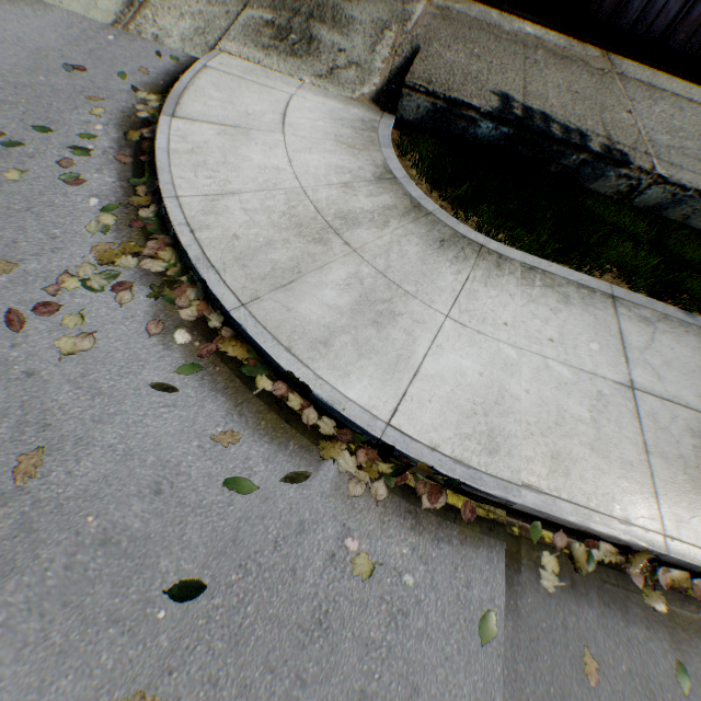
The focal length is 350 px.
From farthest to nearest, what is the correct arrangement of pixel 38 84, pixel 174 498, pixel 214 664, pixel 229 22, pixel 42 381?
pixel 229 22 > pixel 38 84 > pixel 42 381 > pixel 174 498 > pixel 214 664

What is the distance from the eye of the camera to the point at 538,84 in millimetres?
6176

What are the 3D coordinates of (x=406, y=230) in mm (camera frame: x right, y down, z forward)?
(651, -1385, 4047)

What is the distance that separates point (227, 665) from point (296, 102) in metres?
6.23

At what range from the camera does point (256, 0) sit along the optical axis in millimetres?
6004

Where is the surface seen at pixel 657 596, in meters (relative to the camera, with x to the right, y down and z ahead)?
(2.30, 1.84, 2.63)

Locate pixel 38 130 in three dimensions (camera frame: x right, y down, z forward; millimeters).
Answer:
(-3511, -2474, 3949)

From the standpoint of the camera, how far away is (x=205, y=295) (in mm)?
3170

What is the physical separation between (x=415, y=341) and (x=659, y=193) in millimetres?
5177

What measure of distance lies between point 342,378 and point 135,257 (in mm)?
2290

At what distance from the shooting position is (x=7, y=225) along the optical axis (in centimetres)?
321

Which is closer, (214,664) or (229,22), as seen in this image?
(214,664)

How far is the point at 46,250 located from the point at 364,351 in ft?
9.84

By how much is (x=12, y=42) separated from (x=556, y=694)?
29.8 ft

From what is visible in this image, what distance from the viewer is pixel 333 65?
5.71 m

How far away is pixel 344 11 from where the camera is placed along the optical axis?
6234 mm

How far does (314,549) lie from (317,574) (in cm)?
14

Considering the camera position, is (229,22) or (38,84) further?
(229,22)

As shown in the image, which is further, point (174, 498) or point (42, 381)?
point (42, 381)

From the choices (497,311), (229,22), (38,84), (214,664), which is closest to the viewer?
(214,664)

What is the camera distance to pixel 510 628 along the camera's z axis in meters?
2.34

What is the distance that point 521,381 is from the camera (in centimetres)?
322

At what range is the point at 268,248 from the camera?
3.46 metres
